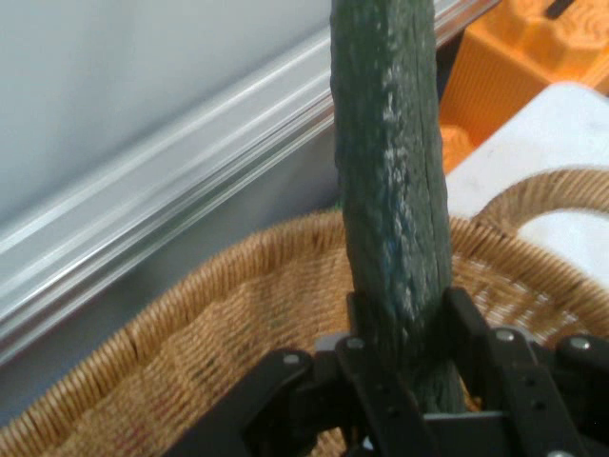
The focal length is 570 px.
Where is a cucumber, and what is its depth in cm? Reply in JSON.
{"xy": [383, 38], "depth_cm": 16.2}
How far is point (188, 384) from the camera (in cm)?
27.6
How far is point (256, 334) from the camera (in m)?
0.296
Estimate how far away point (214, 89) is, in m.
0.501
